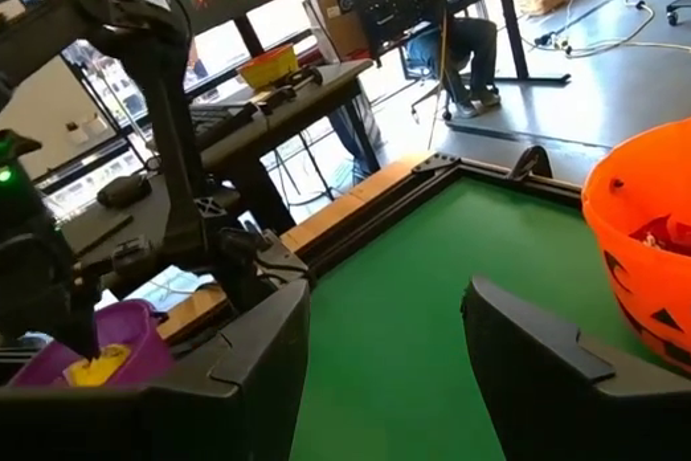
The vertical direction in the picture that takes the orange bucket at (682,174) to the yellow packet at (85,374) is down.
Moving the orange bucket at (682,174) over to the yellow packet at (85,374) requires a horizontal shift in the frame to the left.
